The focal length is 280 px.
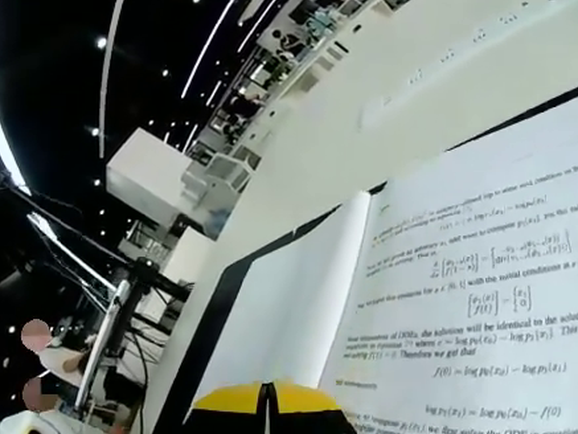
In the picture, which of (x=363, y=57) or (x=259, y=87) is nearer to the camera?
(x=363, y=57)

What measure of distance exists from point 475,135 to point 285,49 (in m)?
5.523

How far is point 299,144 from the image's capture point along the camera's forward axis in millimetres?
448

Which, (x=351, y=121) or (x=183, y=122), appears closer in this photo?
(x=351, y=121)

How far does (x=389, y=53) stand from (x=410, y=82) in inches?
6.69

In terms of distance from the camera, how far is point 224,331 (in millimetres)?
235

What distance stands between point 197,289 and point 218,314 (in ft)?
0.677

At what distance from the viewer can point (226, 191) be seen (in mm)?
3591

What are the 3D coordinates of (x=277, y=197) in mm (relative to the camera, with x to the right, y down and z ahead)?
(-15, -25, 363)

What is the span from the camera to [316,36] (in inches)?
175.49

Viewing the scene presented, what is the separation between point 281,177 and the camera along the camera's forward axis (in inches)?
16.15

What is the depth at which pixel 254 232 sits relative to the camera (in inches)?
13.93

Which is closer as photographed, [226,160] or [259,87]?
[226,160]

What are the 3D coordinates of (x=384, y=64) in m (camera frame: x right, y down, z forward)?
(0.133, -0.215, 0.330)

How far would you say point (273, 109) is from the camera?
2.457 metres

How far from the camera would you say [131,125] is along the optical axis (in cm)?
410.1

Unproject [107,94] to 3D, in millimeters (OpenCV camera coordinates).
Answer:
(-2385, -1812, 2996)

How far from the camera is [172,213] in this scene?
13.910 feet

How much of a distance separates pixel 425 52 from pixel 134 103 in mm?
4682

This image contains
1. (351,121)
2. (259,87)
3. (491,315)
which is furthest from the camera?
(259,87)

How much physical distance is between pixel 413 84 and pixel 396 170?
11.5 cm

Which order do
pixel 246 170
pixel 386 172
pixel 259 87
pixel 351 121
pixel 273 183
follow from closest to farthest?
pixel 386 172, pixel 351 121, pixel 273 183, pixel 246 170, pixel 259 87

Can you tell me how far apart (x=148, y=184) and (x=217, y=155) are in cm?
170.0
